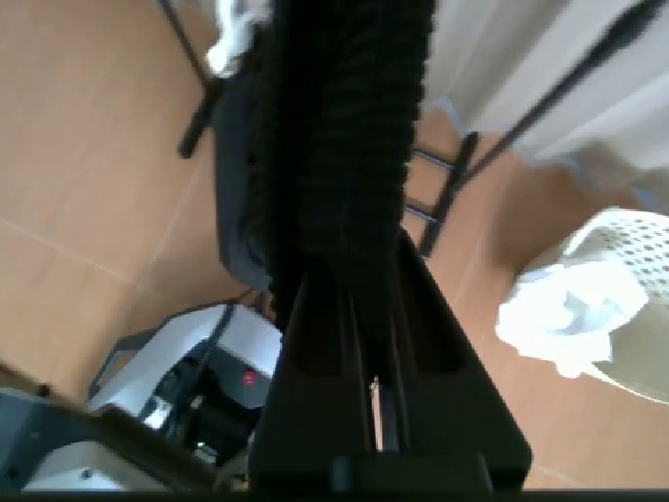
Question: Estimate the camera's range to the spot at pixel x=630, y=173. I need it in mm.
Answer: Roughly 1172 mm.

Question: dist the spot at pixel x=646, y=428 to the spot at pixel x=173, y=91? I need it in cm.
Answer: Roughly 165.9 cm.

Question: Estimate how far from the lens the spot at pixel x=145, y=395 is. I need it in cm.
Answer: Roughly 100.3 cm.

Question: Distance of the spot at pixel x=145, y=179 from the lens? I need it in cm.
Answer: Roughly 132.7 cm.

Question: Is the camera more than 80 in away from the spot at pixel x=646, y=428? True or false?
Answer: False.

